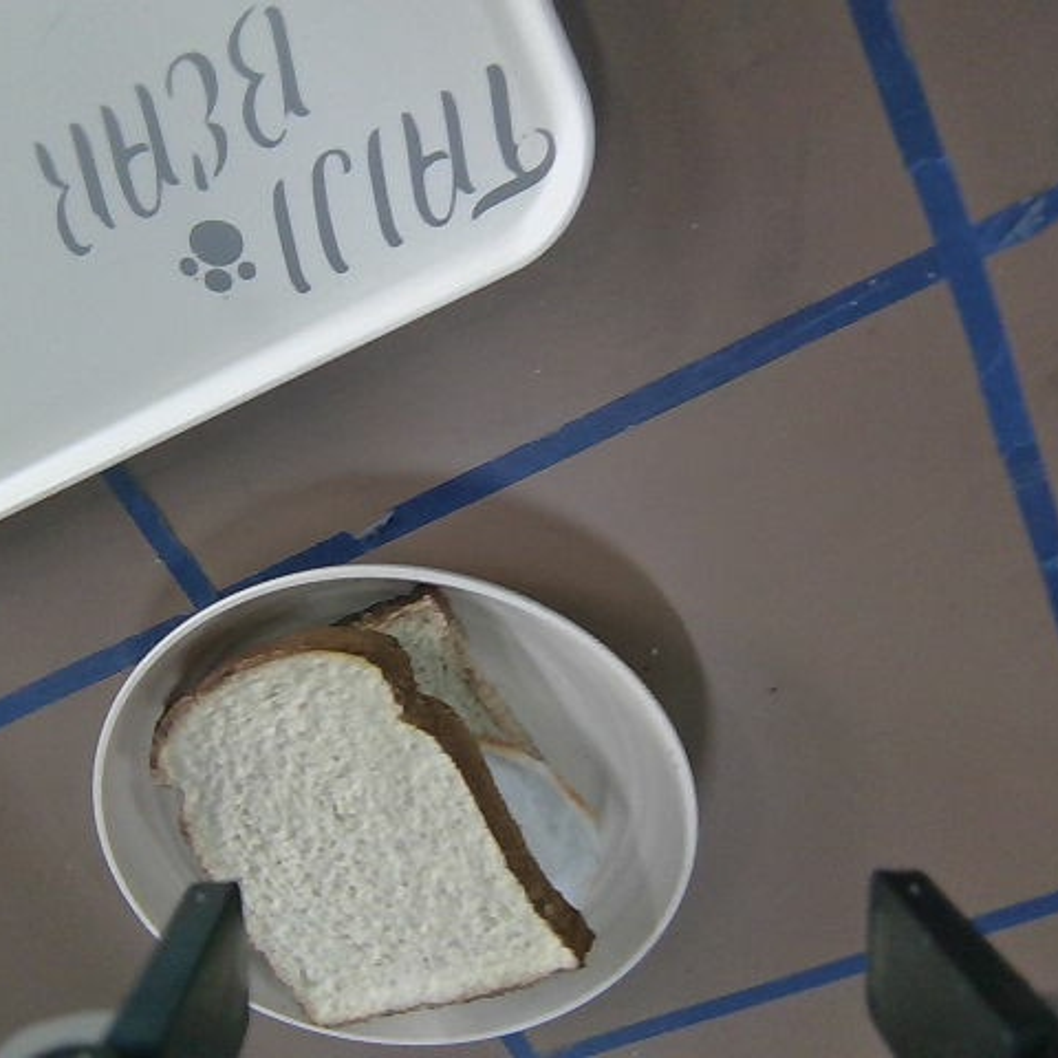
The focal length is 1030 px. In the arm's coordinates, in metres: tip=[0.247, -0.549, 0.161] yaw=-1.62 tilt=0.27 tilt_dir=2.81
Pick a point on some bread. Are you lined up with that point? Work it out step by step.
Bread: pixel (340, 792)
Going straight down, the gripper lands at: (554, 518)
Gap right in the picture ≈ -0.065 m
Gap up in the picture ≈ -0.078 m
Picture right, in the arm's axes = (cos(yaw), sin(yaw)) = (cos(-1.62), sin(-1.62)) = (-0.049, -0.999)
Picture up, in the arm's axes = (-sin(yaw), cos(yaw)) = (0.999, -0.049)
Move = gap right * picture right + gap up * picture up = -0.065 * (-0.049, -0.999) + (-0.078) * (0.999, -0.049) = (-0.075, 0.069) m
Target = tip + move = (0.247, -0.549) + (-0.075, 0.069) = (0.172, -0.480) m
Length of the move = sqrt((-0.075)^2 + 0.069^2) = 0.102 m
Lined up (within 0.02 m)? 0.102 >= 0.02, so no
